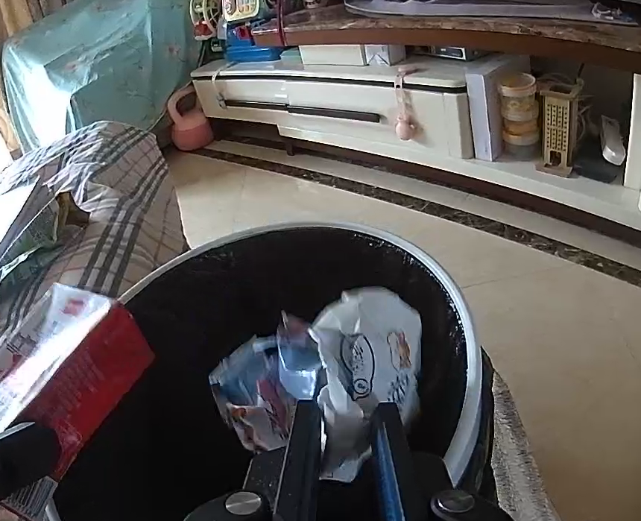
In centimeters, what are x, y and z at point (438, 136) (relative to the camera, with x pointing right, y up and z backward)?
(28.0, 30.0, -104.9)

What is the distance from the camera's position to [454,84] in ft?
3.11

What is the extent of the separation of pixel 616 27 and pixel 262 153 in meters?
1.20

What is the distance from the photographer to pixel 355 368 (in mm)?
123

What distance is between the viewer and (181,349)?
10.24 inches

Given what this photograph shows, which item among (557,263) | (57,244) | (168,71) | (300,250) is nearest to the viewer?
(300,250)

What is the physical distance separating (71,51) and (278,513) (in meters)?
2.06

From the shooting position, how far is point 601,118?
946mm

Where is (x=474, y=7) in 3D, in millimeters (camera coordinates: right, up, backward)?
(338, 577, -882)

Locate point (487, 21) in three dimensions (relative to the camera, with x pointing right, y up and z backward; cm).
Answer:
(35.1, 52.2, -84.5)

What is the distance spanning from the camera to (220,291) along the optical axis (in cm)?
26.7

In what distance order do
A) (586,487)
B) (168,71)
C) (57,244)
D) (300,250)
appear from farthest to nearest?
(168,71)
(586,487)
(57,244)
(300,250)

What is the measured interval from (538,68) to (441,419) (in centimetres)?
107.2

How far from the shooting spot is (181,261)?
0.26 m

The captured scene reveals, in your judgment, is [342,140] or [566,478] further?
[342,140]

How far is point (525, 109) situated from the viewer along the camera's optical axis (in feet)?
2.95

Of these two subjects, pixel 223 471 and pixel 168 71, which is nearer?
pixel 223 471

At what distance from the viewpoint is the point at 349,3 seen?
124.2cm

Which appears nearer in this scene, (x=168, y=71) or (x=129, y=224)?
(x=129, y=224)

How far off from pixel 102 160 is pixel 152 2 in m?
1.44

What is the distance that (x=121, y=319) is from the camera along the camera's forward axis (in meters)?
0.15

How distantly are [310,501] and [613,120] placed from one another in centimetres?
120.3

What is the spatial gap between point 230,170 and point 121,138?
947mm
